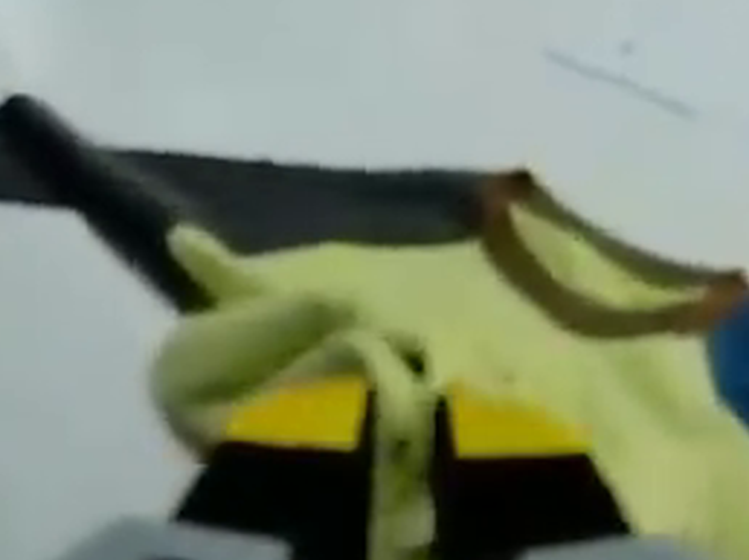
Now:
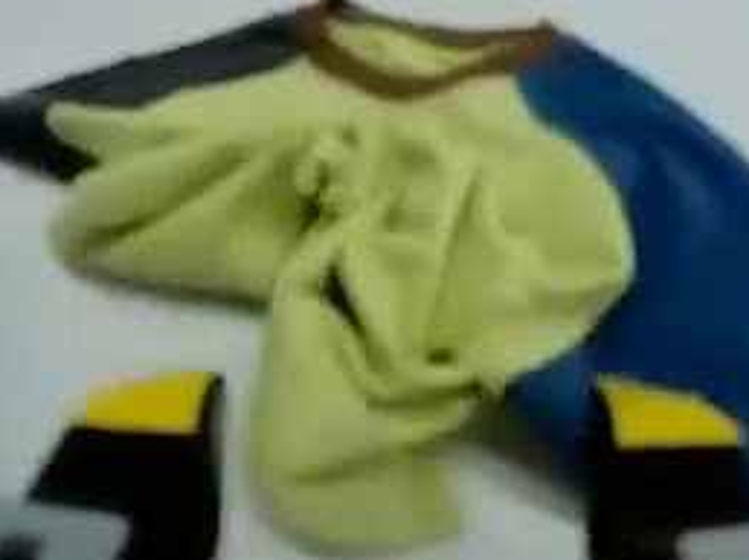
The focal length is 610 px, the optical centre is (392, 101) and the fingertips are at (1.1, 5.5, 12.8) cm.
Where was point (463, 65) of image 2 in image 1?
[653, 307]
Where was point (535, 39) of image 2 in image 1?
[729, 292]
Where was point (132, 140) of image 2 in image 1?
[261, 292]
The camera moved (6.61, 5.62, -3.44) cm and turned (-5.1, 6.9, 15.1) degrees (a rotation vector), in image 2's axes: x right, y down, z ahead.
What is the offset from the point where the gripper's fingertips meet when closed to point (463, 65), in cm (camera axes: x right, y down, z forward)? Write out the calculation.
Same point in image 1: (653, 307)
Lens distortion: too large to triangulate
Estimated depth ≈ 29.1 cm
Right of the camera = (x - centre x) · depth / focal length = (463 - 392) · 29.1 / 610 = 3.4 cm
Down from the camera = (y - centre y) · depth / focal length = (65 - 101) · 29.1 / 610 = -1.7 cm
Offset = (right, down, depth) - fingertips = (3.4, -1.7, 29.1) - (1.1, 5.5, 12.8) = (2.3, -7.2, 16.3) cm
Is that point where the fingertips would close? no
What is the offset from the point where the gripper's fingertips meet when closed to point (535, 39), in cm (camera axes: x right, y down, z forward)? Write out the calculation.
Same point in image 1: (729, 292)
Lens distortion: too large to triangulate
Estimated depth ≈ 29.3 cm
Right of the camera ≈ 7.1 cm
Down from the camera ≈ -3.1 cm
Offset = (right, down, depth) - fingertips = (7.1, -3.1, 29.3) - (1.1, 5.5, 12.8) = (6.0, -8.6, 16.5) cm
Is that point where the fingertips would close? no
